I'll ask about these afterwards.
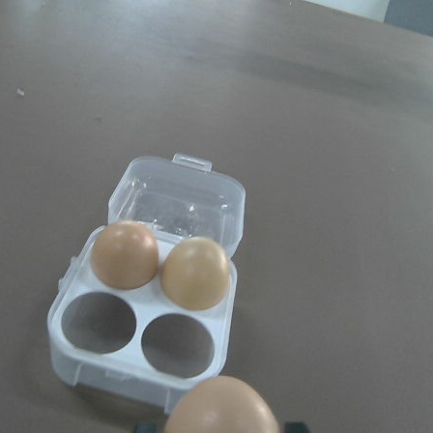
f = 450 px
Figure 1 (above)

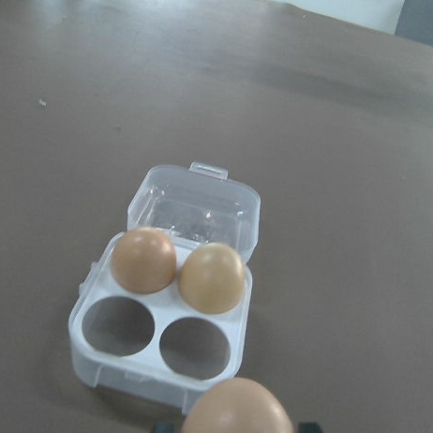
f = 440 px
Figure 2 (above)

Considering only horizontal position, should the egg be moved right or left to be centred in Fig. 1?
Right

